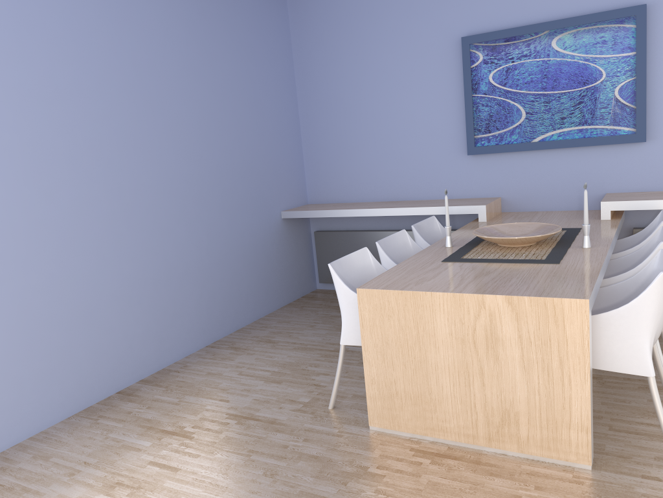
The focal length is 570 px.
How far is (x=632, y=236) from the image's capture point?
3681 millimetres

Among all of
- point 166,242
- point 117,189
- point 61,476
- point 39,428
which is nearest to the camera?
point 61,476

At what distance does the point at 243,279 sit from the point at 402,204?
144 centimetres

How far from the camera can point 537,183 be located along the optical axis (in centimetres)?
444

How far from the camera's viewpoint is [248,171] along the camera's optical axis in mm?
4718

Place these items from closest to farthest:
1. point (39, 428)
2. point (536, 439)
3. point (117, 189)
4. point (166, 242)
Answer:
point (536, 439) → point (39, 428) → point (117, 189) → point (166, 242)

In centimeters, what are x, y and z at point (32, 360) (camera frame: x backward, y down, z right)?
(-311, 60, -162)

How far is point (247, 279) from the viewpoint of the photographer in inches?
185

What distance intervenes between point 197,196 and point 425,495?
272cm

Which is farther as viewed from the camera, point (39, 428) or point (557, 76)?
point (557, 76)

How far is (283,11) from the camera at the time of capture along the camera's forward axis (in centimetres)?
513

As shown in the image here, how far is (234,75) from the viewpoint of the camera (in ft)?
14.9

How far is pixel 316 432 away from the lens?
9.33 ft

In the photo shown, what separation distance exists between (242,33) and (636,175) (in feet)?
10.4

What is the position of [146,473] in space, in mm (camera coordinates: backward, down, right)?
(-2632, 1025, -847)

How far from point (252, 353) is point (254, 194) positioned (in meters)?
1.40

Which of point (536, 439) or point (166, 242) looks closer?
point (536, 439)

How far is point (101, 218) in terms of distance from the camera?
11.4 ft

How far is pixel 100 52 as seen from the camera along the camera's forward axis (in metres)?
3.46

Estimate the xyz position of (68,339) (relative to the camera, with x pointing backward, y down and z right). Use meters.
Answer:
(-3.29, 0.52, -1.51)

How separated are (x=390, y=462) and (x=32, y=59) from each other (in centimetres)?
277

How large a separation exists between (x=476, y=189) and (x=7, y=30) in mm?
3392

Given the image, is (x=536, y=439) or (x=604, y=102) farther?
(x=604, y=102)
